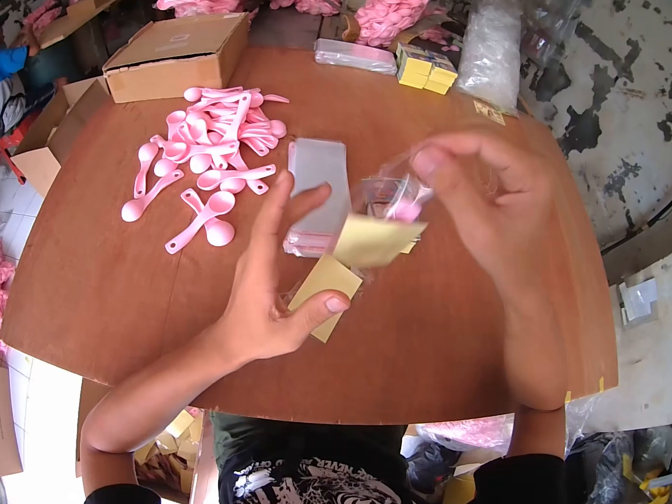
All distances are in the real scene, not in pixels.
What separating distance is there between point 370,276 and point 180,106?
47.5 centimetres

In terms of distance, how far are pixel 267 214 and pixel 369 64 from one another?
61.2 cm

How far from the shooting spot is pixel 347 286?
361 millimetres

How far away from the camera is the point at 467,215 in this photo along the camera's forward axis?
0.495 ft

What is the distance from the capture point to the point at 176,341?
30.2 cm

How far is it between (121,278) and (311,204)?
286 millimetres

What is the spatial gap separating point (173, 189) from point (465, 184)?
39.4 centimetres

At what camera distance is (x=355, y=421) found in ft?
0.995

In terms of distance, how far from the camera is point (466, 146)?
0.473 feet

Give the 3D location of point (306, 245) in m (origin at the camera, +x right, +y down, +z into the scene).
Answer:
(-0.035, -0.007, 0.362)

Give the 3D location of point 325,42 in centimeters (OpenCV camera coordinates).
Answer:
(-1.5, -54.3, 63.7)

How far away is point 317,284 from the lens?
0.350 meters

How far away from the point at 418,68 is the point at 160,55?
548 millimetres

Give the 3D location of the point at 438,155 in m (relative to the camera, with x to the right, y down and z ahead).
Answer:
(0.055, -0.052, 0.149)

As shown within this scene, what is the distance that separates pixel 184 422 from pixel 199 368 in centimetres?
74.5

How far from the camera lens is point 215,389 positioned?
0.289 meters

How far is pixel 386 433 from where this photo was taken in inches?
19.35

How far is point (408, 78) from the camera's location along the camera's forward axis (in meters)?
0.618
